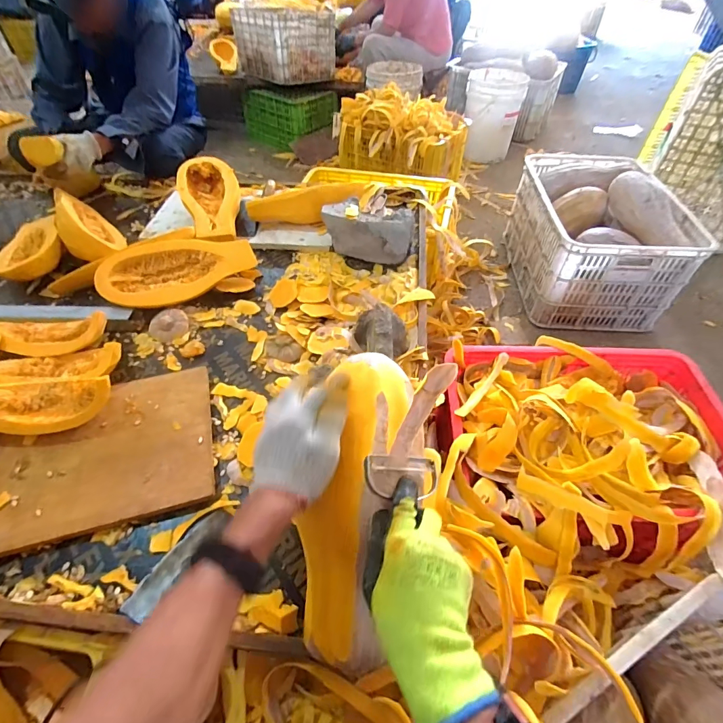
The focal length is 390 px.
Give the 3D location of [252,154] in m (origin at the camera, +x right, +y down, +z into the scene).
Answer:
(-0.615, -1.166, 2.188)

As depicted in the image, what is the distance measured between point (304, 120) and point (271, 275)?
1747 mm

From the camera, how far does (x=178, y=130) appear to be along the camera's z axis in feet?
4.42

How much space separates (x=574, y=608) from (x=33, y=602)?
2.599ft

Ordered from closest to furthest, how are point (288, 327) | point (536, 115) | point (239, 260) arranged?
1. point (288, 327)
2. point (239, 260)
3. point (536, 115)

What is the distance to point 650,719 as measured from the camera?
0.61 meters

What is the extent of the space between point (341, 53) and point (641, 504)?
2.66 metres

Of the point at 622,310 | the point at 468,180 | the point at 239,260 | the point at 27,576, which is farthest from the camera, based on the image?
the point at 468,180

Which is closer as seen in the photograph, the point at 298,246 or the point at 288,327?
the point at 288,327

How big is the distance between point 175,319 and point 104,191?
0.76 m

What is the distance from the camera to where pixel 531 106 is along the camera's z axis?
213.0 cm

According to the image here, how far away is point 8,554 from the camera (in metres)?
0.57

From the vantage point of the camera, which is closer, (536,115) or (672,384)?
(672,384)

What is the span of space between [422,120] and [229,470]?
5.202 ft

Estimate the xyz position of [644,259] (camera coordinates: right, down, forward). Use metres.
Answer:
(0.789, -0.284, 1.086)

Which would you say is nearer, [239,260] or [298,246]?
[239,260]

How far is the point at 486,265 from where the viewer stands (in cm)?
151.5

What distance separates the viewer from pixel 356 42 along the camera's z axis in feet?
7.61

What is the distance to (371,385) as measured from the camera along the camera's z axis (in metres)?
0.48

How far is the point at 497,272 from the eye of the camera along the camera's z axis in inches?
58.87

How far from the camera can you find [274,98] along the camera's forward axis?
2.20 m

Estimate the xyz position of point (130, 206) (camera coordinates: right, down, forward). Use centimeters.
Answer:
(-73.3, -49.2, 123.8)

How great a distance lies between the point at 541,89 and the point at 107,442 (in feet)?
8.65
